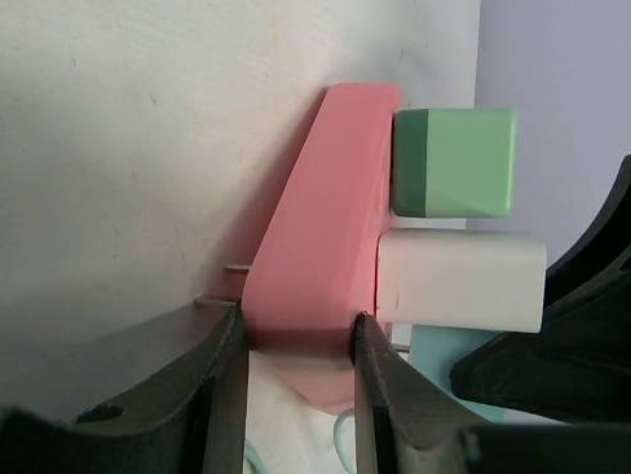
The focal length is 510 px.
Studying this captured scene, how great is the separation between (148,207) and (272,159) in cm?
6.5

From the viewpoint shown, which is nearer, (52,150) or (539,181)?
(52,150)

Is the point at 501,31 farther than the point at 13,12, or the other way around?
the point at 501,31

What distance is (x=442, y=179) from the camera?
190mm

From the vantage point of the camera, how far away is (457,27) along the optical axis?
1.524ft

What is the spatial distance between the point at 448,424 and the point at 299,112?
157 mm

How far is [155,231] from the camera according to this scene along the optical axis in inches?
5.42

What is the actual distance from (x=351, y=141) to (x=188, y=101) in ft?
0.205

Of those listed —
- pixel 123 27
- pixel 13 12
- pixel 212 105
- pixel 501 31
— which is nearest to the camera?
pixel 13 12

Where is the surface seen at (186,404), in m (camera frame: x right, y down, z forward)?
(-0.020, 0.026, 0.078)

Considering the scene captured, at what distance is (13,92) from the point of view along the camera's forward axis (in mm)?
100

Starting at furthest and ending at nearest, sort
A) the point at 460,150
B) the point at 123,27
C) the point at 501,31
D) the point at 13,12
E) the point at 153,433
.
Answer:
1. the point at 501,31
2. the point at 460,150
3. the point at 123,27
4. the point at 13,12
5. the point at 153,433

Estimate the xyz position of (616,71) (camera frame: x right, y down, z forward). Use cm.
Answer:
(34.3, -18.8, 57.3)

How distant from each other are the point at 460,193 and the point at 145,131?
0.375 feet

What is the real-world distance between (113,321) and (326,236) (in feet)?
0.206

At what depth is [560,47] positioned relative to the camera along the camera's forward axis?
59.6 cm

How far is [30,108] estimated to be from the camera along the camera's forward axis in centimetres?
10.4

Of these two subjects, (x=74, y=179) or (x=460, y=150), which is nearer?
(x=74, y=179)

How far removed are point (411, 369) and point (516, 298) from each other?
8.6 cm

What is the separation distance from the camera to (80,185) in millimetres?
115

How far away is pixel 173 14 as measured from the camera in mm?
138

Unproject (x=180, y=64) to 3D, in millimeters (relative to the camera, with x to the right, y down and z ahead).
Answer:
(-37, -47, 142)

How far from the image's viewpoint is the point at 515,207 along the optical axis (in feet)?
2.101
